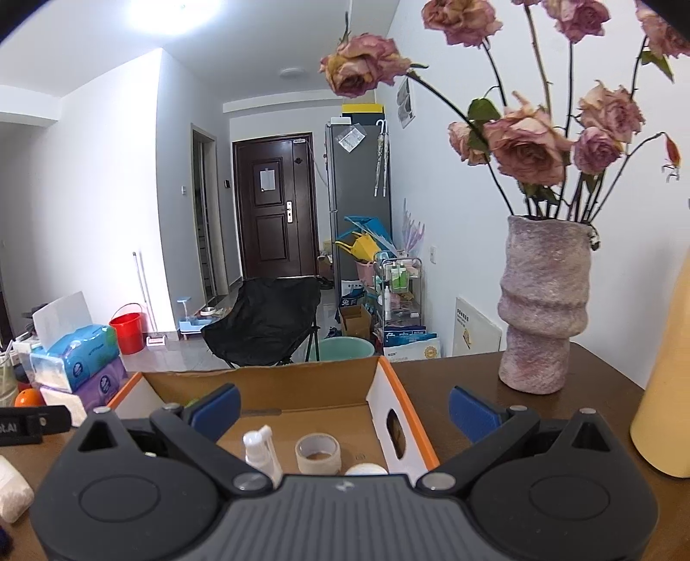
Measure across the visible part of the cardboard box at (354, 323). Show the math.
Real size ≈ 19.6 cm
Opposite edges: (342, 325), (370, 321)
Apparent size = √((370 - 342)² + (325 - 321)²) = 28 px
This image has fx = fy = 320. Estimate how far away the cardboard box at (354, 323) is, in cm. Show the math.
Distance = focal length × real size / apparent size = 320 × 19.6 / 28 = 224.0 cm
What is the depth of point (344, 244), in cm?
267.8
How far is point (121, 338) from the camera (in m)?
2.313
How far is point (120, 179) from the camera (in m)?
2.103
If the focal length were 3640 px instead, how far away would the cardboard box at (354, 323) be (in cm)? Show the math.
Distance = focal length × real size / apparent size = 3640 × 19.6 / 28 = 2548.0 cm
